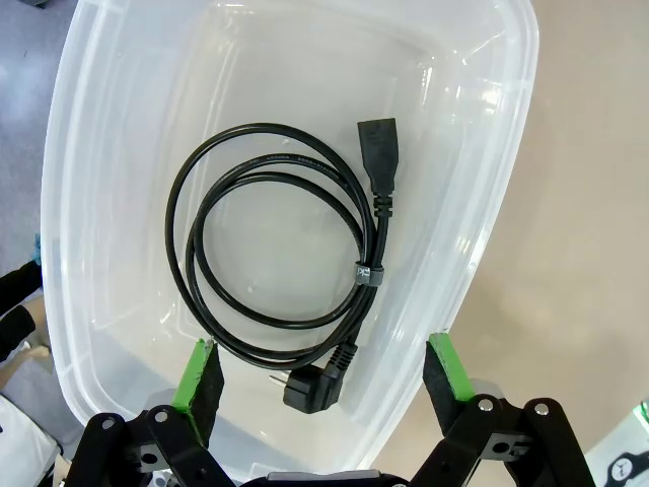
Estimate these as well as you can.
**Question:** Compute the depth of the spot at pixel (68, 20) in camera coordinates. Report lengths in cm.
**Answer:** 101.3cm.

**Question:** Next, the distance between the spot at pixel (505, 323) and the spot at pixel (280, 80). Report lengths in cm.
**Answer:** 25.5cm.

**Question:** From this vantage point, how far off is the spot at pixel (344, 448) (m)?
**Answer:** 0.339m.

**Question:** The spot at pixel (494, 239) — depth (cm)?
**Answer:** 25.5cm.

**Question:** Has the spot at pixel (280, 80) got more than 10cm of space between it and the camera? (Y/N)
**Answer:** Y.

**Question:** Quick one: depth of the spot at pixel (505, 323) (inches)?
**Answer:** 10.9in.

